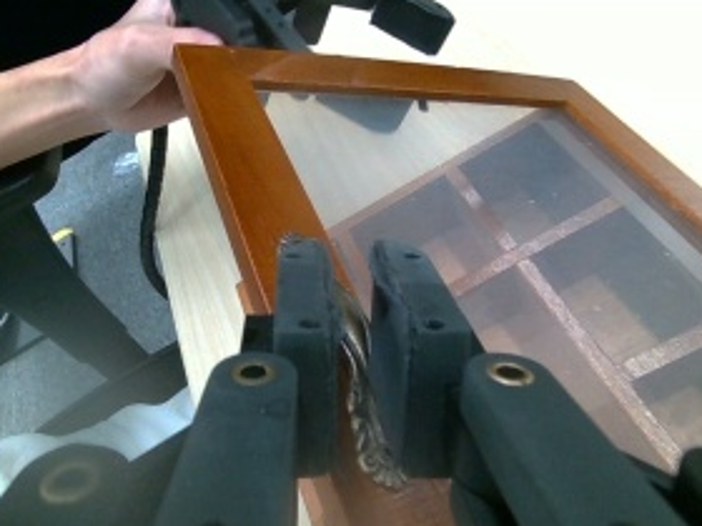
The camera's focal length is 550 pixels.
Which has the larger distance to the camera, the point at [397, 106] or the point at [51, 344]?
point at [51, 344]

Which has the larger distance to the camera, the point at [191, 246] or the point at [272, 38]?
point at [191, 246]

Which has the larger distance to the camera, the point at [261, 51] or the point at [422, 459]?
point at [261, 51]

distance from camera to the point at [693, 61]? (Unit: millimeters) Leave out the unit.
328

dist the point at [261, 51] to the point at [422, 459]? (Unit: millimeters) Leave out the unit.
185

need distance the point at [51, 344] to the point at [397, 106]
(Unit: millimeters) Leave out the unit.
1638

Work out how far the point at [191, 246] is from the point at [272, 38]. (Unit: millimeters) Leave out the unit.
204

